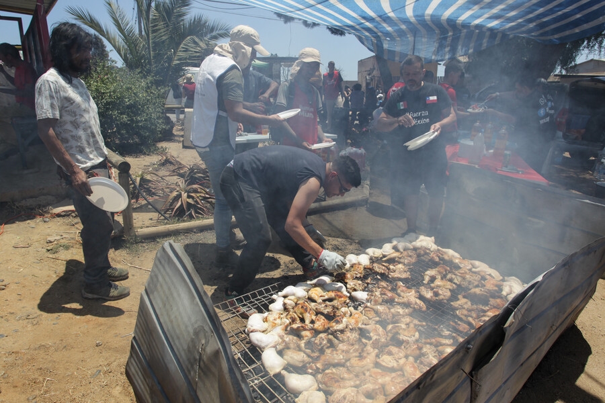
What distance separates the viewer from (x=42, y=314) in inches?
125

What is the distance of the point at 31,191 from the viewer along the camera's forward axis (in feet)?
18.3

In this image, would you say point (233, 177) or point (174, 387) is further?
point (233, 177)

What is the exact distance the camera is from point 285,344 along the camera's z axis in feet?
7.64

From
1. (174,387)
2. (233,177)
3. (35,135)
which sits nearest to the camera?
(174,387)

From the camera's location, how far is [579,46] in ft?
44.6

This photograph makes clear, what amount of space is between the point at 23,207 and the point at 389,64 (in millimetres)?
13844

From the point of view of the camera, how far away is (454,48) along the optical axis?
561 cm

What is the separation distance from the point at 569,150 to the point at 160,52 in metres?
14.1

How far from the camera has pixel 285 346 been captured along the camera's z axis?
2322 mm

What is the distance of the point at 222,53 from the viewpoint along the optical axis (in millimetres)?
3748

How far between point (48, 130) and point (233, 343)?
224 centimetres

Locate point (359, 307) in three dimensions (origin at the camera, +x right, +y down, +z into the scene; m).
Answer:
(0.47, 0.88, 2.83)

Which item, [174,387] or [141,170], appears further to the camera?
[141,170]

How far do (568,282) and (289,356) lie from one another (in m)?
2.06

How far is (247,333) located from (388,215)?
4.20m

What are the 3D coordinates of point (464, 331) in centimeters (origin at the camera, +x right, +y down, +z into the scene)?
(123, 99, 261)

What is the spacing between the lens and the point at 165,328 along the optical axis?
1845mm

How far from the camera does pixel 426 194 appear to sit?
5.66 meters

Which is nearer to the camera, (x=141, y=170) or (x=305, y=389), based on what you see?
(x=305, y=389)

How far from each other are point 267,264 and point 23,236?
326 cm

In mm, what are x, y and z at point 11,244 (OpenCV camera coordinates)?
(-3635, 542, 4301)

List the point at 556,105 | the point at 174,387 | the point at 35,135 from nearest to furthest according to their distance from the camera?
1. the point at 174,387
2. the point at 35,135
3. the point at 556,105
